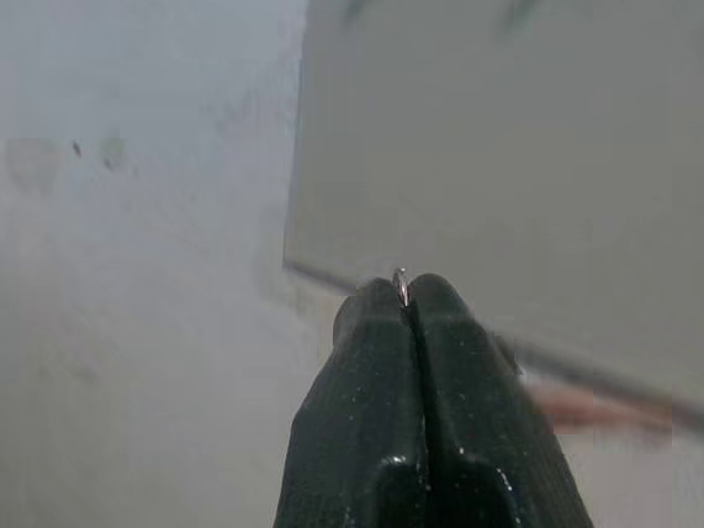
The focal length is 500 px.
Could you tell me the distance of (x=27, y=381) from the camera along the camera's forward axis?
475 mm

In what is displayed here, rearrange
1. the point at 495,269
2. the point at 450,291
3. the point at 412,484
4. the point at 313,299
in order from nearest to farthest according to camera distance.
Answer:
the point at 412,484 → the point at 450,291 → the point at 495,269 → the point at 313,299

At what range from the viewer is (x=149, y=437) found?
386mm

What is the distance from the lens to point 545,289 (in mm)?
196

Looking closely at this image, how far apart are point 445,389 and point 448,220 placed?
0.500ft

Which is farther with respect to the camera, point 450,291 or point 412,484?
point 450,291

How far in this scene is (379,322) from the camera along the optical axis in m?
0.074

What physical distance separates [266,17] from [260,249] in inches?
4.51

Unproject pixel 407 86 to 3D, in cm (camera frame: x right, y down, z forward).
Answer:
(2.3, -7.2, 20.4)

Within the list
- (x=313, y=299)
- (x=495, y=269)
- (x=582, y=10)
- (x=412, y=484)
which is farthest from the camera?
(x=313, y=299)

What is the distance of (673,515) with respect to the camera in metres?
0.194

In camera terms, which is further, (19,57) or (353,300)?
(19,57)

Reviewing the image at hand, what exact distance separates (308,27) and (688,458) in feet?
0.769

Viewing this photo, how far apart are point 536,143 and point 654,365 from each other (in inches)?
3.66

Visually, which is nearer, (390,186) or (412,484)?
(412,484)

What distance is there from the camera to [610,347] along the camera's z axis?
189 millimetres

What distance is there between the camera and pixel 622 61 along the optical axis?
0.535 ft

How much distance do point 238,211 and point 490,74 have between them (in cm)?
15.1

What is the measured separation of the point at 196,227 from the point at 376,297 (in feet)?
0.775

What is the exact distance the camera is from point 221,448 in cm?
34.0

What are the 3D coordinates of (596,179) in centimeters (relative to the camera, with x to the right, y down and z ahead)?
(8.6, -3.0, 17.6)

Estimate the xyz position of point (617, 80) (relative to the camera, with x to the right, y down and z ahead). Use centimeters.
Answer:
(8.8, -6.1, 16.5)

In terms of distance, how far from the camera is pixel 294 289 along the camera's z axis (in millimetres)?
267
